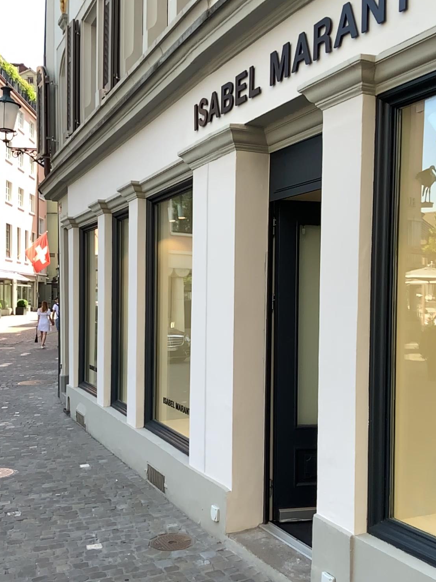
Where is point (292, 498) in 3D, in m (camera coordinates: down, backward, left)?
(1.38, -4.15, -0.50)

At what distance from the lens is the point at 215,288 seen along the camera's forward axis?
4347mm

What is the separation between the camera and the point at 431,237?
10.2 feet

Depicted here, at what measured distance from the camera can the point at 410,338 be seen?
9.95 ft

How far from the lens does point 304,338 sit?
4.16m

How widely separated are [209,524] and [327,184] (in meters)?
2.47

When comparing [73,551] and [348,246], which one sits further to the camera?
[73,551]

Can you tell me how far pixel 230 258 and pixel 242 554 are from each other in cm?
185

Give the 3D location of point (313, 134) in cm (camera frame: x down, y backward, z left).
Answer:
(-92, -375, -56)

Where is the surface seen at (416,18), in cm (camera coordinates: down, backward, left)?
(-112, -262, -82)

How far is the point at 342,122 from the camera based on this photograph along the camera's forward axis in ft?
9.94

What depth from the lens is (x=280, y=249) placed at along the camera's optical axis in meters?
4.21

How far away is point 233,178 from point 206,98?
2.18 feet

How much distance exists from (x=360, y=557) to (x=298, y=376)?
57.4 inches

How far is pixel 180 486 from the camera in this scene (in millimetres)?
4688

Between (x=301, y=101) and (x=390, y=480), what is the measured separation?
205 cm

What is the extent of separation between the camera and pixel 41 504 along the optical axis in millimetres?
4801

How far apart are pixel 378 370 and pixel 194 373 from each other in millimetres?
1939

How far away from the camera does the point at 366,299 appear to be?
294cm
